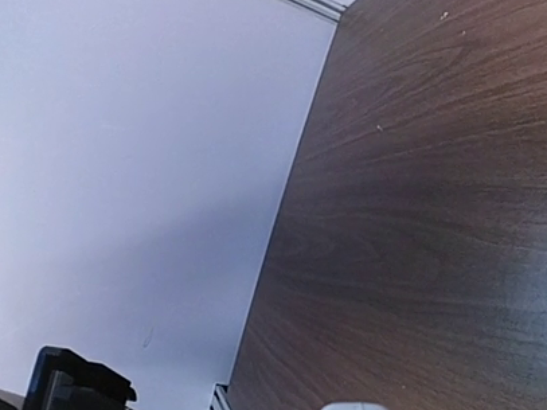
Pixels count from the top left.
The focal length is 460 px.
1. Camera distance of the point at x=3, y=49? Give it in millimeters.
I'd estimate 668 mm.
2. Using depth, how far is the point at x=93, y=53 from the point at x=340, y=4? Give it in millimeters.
My estimate is 455 mm.
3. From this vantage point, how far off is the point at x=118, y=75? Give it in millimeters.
I'd estimate 722 mm.
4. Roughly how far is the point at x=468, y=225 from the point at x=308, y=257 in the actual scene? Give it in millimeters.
278 mm or so.
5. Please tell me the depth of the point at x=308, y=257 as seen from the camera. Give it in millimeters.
Estimated at 551 mm.
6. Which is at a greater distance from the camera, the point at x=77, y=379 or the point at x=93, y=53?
Looks like the point at x=93, y=53.
